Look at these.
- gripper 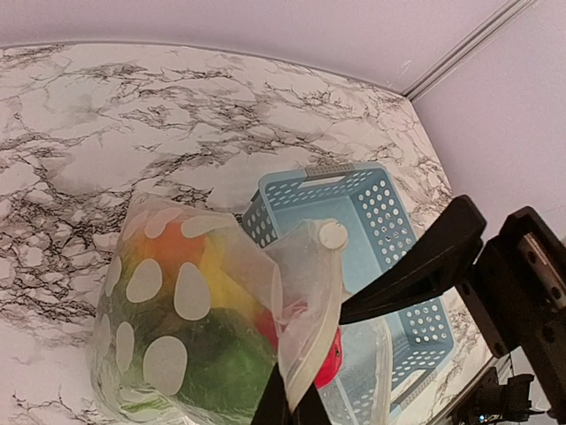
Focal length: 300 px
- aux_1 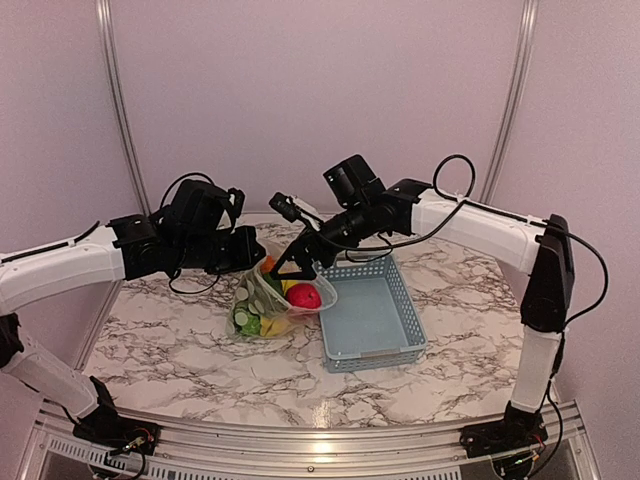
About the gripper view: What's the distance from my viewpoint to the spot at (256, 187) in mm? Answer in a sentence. The spot at (256, 187) lies at roughly 393 mm from the camera.
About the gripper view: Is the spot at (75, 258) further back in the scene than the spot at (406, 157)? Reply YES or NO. NO
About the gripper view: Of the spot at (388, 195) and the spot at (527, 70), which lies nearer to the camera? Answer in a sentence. Comparing how far the spot at (388, 195) and the spot at (527, 70) are from the camera, the nearer is the spot at (388, 195).
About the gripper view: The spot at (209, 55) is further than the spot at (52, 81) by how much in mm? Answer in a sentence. From the camera, the spot at (209, 55) is more distant than the spot at (52, 81) by 151 mm.
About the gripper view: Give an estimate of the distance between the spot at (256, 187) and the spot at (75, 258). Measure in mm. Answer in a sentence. Measured in 3D, the distance from the spot at (256, 187) to the spot at (75, 258) is 240 mm.
